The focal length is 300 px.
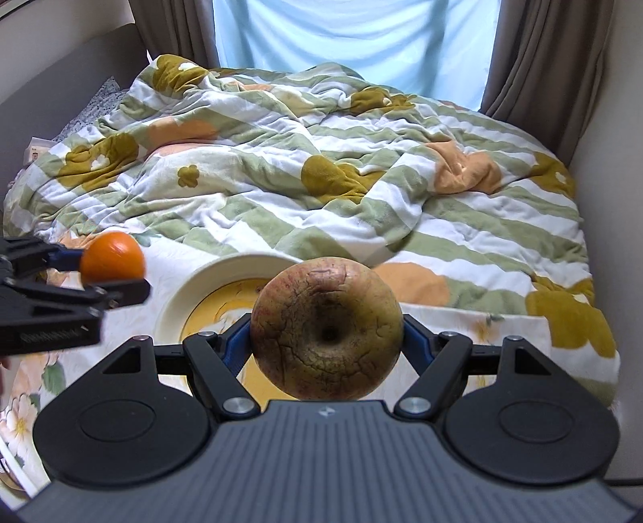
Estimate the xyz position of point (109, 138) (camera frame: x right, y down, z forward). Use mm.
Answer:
(-728, -369, 772)

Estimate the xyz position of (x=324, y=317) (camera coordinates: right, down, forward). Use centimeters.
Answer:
(0.0, 2.6, 11.0)

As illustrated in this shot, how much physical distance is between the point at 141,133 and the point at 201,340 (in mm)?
951

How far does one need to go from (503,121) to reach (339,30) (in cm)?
80.3

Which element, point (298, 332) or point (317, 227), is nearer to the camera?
point (298, 332)

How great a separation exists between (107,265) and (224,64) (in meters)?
1.513

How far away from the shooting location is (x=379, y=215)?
54.8cm

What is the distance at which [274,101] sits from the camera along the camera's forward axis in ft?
2.667

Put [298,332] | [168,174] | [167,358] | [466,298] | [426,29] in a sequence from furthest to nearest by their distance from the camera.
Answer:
1. [426,29]
2. [168,174]
3. [466,298]
4. [298,332]
5. [167,358]

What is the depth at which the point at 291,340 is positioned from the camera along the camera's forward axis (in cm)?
10.7

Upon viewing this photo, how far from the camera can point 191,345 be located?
8.6 centimetres

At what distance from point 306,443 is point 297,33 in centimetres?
149.4

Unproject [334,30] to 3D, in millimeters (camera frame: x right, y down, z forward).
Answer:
(44, -961, 1075)

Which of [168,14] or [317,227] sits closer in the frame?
[317,227]

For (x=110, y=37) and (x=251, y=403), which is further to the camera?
(x=110, y=37)

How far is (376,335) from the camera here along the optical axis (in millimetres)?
109

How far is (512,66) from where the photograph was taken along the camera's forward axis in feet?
2.737

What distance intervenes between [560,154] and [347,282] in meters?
1.292

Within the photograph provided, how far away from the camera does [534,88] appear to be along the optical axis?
822mm

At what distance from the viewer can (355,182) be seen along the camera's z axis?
65.6 cm

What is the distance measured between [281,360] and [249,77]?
126.1 centimetres

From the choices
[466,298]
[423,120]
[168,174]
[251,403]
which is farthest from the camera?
[423,120]

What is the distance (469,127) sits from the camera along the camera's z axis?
0.869m
